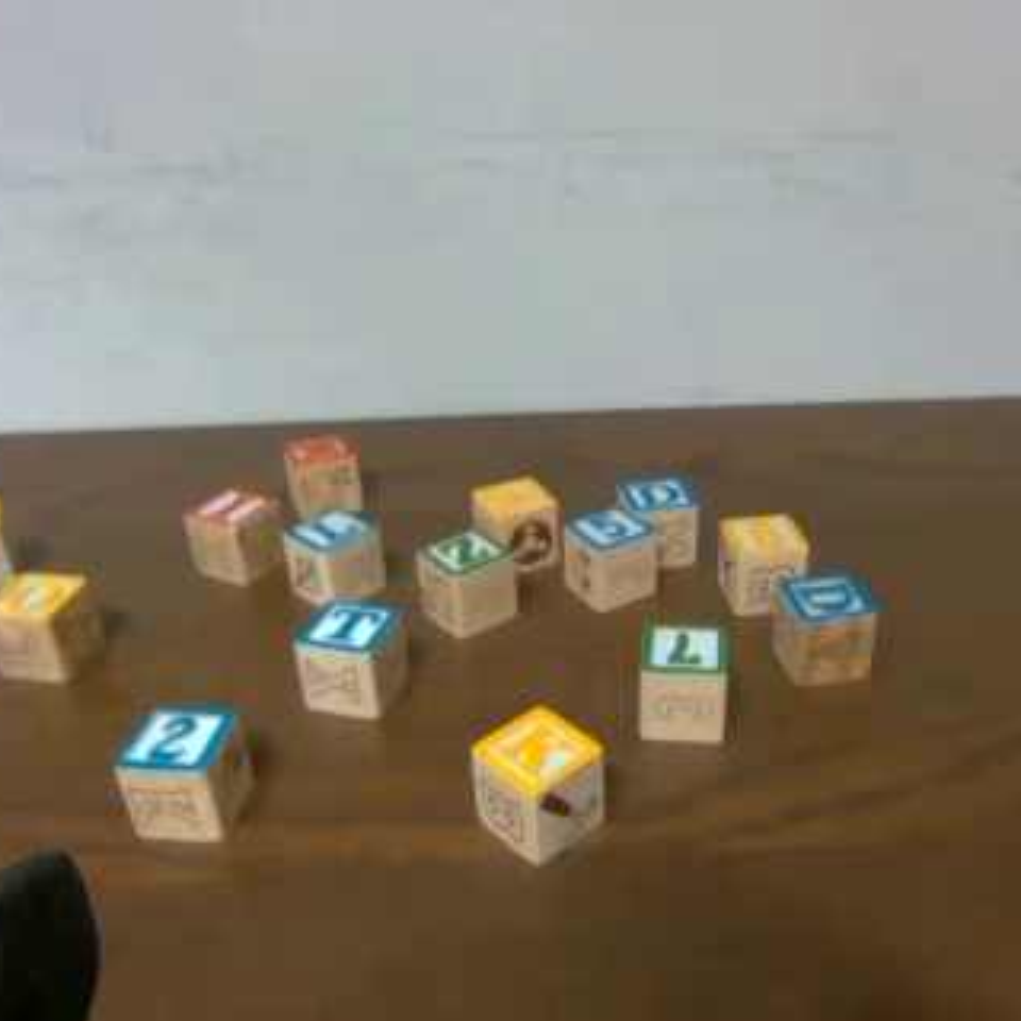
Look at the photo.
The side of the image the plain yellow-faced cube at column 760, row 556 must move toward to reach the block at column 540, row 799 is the left.
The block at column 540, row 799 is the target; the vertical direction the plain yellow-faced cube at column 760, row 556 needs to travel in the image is down.
